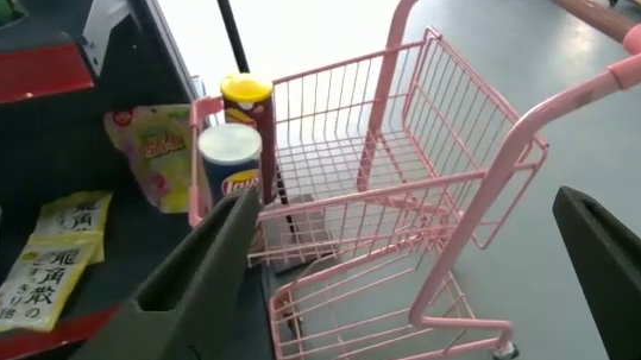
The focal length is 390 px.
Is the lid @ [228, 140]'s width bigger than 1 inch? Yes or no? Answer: Yes
